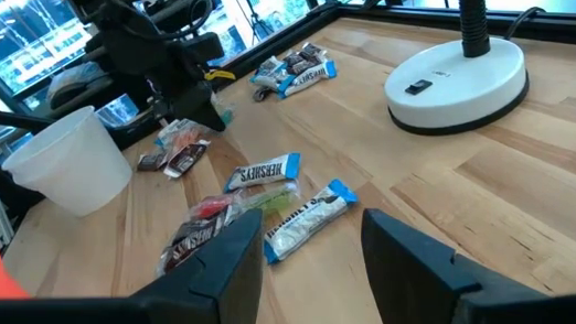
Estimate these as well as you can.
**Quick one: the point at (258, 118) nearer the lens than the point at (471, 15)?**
No

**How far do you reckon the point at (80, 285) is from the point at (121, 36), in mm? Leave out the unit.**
279

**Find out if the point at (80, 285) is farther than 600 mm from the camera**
No

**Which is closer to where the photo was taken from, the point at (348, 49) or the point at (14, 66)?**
point at (348, 49)

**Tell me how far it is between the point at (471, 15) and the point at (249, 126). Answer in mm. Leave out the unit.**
309

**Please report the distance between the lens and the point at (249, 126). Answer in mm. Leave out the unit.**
523

